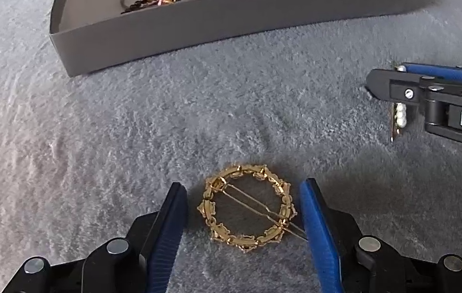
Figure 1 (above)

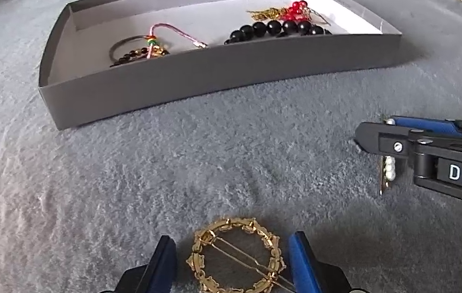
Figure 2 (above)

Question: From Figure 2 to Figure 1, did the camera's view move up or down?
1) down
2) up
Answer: 1) down

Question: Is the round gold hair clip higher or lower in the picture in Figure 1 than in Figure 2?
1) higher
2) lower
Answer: 1) higher

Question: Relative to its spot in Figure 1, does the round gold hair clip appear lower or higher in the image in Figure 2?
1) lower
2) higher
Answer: 1) lower

